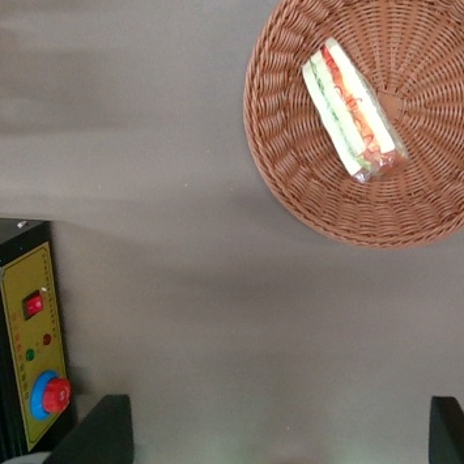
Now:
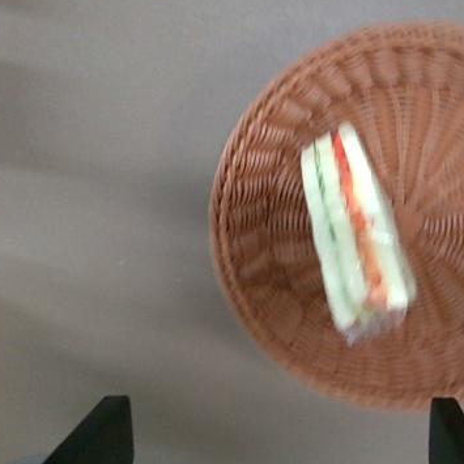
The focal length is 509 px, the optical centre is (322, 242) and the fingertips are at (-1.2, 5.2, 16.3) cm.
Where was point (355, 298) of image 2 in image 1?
[358, 152]
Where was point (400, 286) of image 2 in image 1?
[389, 138]
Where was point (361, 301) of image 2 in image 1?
[362, 153]
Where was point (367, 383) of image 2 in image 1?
[385, 234]
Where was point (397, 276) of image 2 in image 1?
[386, 132]
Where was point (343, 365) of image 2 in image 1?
[364, 225]
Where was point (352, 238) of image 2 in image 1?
[349, 114]
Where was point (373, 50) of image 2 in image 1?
out of view
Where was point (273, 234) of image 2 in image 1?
[294, 136]
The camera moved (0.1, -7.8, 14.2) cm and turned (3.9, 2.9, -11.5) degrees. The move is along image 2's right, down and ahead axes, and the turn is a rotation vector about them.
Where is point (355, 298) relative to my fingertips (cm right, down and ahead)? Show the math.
Match in image 1: (358, 152)
Lens distortion: small
Without the rotation = (358, 152) rotated by (-3.9, -2.9, 11.5) degrees = (346, 194)
Disparity in y = 194 - 298 = -104 px
Pixels from centre = 194 - 242 = -48 px
Depth = (focal length * move down - pixels from centre * move ahead) / disparity = (509 * (-7.8) - (-48) * 14.2) / (-104) = (-3970.2 - (-681.6)) / (-104) = -3288.6 / (-104) = 31.6 cm
Right of the camera = (x - centre x) * depth / focal length = (355 - 322) * 31.6 / 509 = 2.0 cm
Down from the camera = (y - centre y) * depth / focal length = (298 - 242) * 31.6 / 509 = 3.5 cm
From the fingertips = (right, down, depth) - fingertips = (2.0, 3.5, 31.6) - (-1.2, 5.2, 16.3) = (3.2, -1.7, 15.3) cm
Between the fingers? no
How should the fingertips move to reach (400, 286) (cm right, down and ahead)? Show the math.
Match in image 1: (389, 138)
Lens distortion: small
Without the rotation = (389, 138) rotated by (-3.9, -2.9, 11.5) degrees = (378, 187)
Disparity in y = 187 - 286 = -99 px
Pixels from centre = 187 - 242 = -55 px
Depth = (focal length * move down - pixels from centre * move ahead) / disparity = (509 * (-7.8) - (-55) * 14.2) / (-99) = (-3970.2 - (-781)) / (-99) = -3189.2 / (-99) = 32.2 cm
Right of the camera = (x - centre x) * depth / focal length = (400 - 322) * 32.2 / 509 = 4.9 cm
Down from the camera = (y - centre y) * depth / focal length = (286 - 242) * 32.2 / 509 = 2.8 cm
From the fingertips = (right, down, depth) - fingertips = (4.9, 2.8, 32.2) - (-1.2, 5.2, 16.3) = (6.1, -2.4, 15.9) cm
Between the fingers? no
